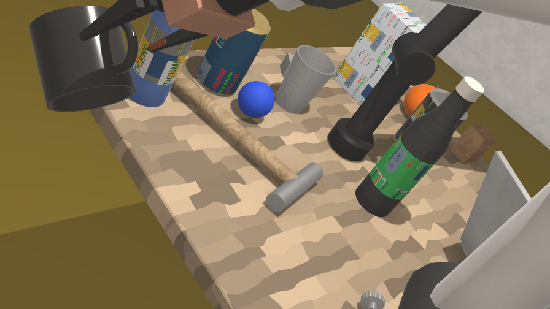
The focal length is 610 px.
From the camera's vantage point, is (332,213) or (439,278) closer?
(439,278)

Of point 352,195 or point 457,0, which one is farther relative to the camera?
point 352,195

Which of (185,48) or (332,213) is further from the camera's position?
(332,213)

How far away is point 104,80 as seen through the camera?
567 millimetres

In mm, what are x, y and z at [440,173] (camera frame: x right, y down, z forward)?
(284, 33, 1046)

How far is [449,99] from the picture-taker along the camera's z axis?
773 mm

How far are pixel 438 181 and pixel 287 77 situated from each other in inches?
12.53

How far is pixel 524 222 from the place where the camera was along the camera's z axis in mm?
484

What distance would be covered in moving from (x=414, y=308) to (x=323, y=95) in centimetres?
54.4

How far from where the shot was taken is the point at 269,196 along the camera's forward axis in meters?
0.767

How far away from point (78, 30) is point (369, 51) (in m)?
0.595

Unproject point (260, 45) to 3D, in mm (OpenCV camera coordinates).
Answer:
(-20, -154, 855)

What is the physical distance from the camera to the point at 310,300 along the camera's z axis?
0.697 meters

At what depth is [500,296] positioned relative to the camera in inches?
19.61

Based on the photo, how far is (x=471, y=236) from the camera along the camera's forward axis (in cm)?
88.2

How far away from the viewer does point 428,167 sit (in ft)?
2.671

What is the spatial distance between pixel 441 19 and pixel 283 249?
36.8cm
